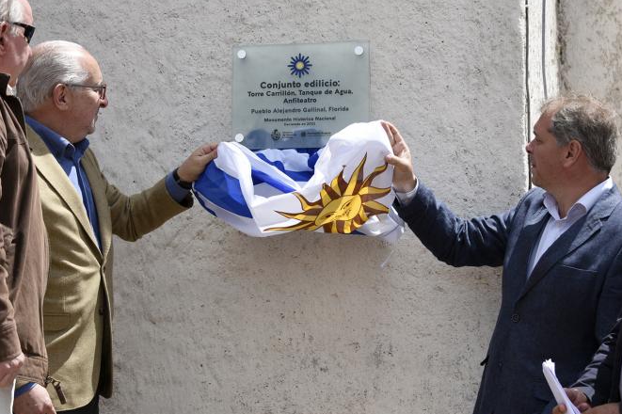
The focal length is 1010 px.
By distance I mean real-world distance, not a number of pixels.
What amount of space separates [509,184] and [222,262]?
3.82 ft

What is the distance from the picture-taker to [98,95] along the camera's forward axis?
11.9ft

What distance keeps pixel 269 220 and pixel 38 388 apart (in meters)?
1.07

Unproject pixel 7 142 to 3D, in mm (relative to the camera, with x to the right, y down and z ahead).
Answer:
(-858, -183, 2880)

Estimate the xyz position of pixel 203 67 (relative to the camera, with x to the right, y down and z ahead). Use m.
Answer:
(-0.44, -0.57, 4.10)

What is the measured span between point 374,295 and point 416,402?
43 cm

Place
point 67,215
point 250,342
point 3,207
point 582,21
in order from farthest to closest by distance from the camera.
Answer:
point 582,21, point 250,342, point 67,215, point 3,207

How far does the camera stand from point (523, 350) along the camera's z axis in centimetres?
328

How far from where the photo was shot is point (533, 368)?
10.6 feet

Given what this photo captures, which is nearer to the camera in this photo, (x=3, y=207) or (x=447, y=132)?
(x=3, y=207)

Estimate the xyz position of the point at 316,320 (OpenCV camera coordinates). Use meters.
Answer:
(0.02, 0.44, 3.92)

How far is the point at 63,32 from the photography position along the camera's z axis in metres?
4.27

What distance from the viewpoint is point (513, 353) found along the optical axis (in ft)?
10.8

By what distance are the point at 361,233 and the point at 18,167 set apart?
142cm

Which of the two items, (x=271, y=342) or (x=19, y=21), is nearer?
(x=19, y=21)

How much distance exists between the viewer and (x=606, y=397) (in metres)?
2.98

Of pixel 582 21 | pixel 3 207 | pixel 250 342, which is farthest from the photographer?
pixel 582 21

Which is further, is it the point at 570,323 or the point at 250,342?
the point at 250,342

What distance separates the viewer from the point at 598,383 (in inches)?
118

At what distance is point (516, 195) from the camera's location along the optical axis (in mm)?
3808

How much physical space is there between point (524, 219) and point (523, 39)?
30.0 inches

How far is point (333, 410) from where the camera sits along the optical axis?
387 cm

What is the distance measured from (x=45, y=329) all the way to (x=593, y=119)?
76.8 inches
